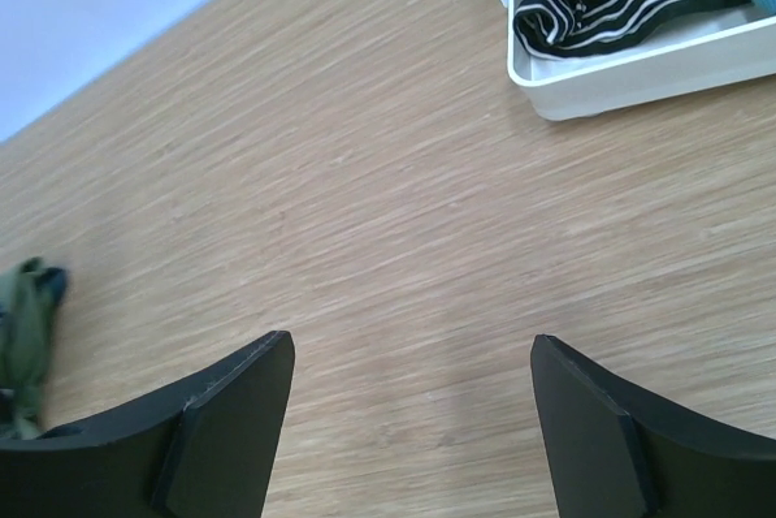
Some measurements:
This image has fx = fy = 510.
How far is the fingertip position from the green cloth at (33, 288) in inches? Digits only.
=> 16.6
